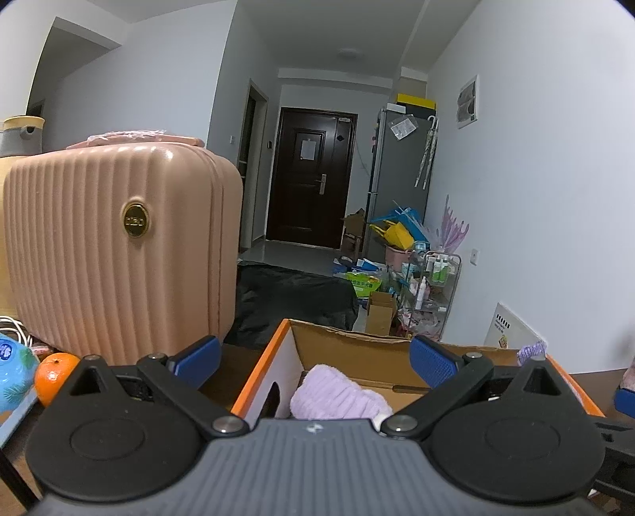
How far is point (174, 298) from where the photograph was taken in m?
0.211

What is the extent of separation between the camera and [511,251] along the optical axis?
113.5 centimetres

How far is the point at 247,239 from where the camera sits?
3713 mm

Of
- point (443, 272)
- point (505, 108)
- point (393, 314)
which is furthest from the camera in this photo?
point (393, 314)

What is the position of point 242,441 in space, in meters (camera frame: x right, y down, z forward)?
(-0.015, 0.037, 0.053)

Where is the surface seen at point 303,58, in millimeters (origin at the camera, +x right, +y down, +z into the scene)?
(-171, -2784, 3309)

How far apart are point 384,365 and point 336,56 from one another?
397.4cm

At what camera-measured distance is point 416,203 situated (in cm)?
264.8

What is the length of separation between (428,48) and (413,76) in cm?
61.9

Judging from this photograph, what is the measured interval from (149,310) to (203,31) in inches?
114.06

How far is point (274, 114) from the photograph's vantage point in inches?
155.14

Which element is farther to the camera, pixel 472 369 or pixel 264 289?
pixel 264 289

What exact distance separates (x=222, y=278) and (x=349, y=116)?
442.1 centimetres

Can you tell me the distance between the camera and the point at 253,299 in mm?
1062

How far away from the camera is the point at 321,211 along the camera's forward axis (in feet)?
14.678

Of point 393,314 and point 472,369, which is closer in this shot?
point 472,369

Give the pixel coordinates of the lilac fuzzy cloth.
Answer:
(337,399)

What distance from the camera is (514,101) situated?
106.5cm
